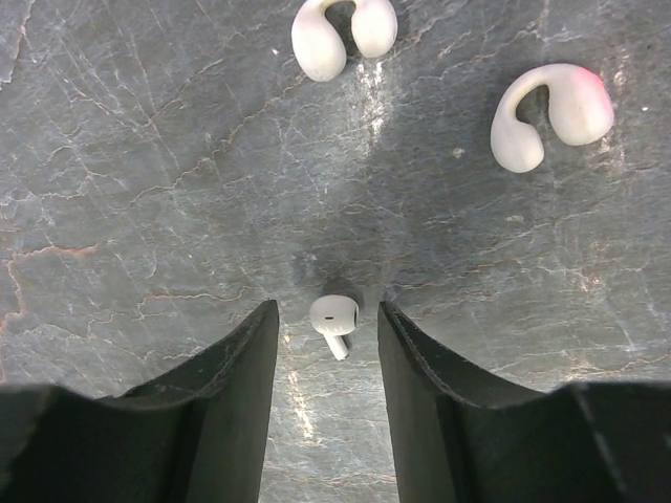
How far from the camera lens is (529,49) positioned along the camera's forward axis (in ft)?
0.34

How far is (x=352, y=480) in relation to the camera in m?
0.21

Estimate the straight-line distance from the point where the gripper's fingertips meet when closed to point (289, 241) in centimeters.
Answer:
2.9

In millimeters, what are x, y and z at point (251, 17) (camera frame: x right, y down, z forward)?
(-25, -70, 121)

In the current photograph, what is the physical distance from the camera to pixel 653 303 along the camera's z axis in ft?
0.39

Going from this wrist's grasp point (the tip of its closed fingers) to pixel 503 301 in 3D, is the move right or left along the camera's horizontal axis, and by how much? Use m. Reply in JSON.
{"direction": "right", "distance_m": 0.058}

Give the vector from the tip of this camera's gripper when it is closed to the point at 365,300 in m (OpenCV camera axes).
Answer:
(0.014, -0.003, 0.006)

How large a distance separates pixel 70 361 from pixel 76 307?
0.174 ft

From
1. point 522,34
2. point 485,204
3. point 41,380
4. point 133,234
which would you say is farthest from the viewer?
point 41,380

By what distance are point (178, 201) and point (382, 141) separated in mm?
87

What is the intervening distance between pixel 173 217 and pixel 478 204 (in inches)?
4.67

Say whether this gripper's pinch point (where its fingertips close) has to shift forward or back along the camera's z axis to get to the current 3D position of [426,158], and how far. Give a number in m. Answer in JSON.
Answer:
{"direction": "back", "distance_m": 0.026}

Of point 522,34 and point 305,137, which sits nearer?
point 522,34

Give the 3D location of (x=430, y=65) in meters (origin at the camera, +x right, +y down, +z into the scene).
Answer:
(0.026, -0.051, 0.111)

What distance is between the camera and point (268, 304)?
140 millimetres

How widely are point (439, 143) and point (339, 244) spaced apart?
0.163ft

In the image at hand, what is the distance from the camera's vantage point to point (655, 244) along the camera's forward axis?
0.11 m

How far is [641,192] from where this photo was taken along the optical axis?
0.11m

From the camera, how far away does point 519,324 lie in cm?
13.8

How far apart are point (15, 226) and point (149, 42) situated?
13.8 cm

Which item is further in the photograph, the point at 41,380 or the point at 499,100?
the point at 41,380

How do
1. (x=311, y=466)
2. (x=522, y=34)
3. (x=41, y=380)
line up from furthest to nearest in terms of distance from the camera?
(x=41, y=380), (x=311, y=466), (x=522, y=34)

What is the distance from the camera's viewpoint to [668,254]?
11.2 cm

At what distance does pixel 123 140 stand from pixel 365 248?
4.08 inches

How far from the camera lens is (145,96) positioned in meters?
0.15

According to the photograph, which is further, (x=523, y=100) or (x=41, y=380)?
(x=41, y=380)

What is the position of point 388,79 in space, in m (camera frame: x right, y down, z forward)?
(0.016, -0.049, 0.116)
